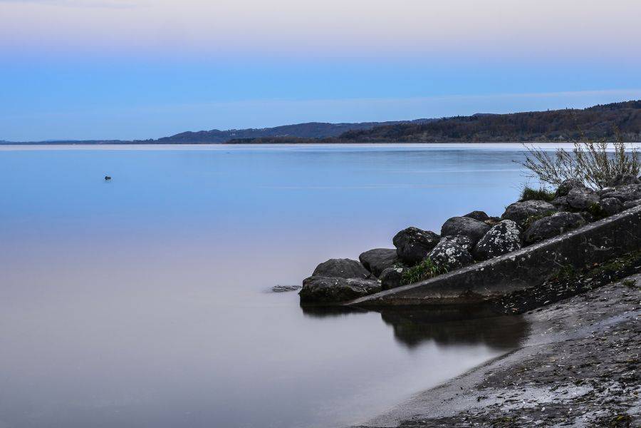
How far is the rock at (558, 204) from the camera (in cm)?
1368.0
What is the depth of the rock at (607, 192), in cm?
1373.0
